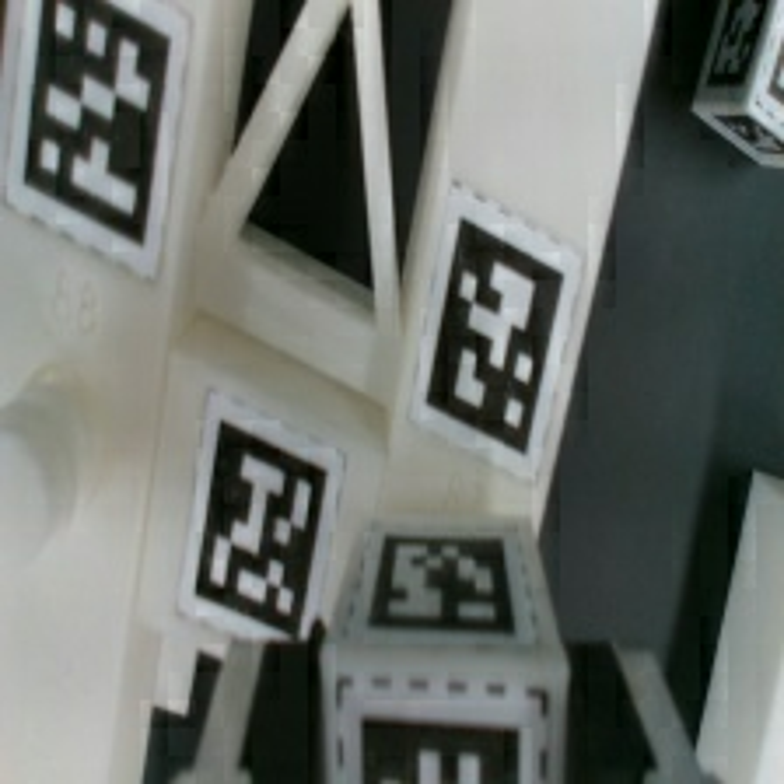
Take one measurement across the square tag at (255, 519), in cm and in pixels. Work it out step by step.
Actual size ≈ 2.5 cm
Edge pixels: (194, 509), (332, 532)
Apparent size = sqrt((332 - 194)^2 + (532 - 509)^2) = 140 px
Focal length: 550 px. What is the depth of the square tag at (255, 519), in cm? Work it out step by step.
Distance from the camera = focal length * actual size / apparent size = 550 * 2.5 / 140 = 9.8 cm
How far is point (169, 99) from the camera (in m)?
0.09
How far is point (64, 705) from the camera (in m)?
0.10
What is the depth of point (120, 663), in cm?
10.3
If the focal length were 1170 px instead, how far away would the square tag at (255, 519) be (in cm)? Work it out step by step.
Distance from the camera = focal length * actual size / apparent size = 1170 * 2.5 / 140 = 20.9 cm
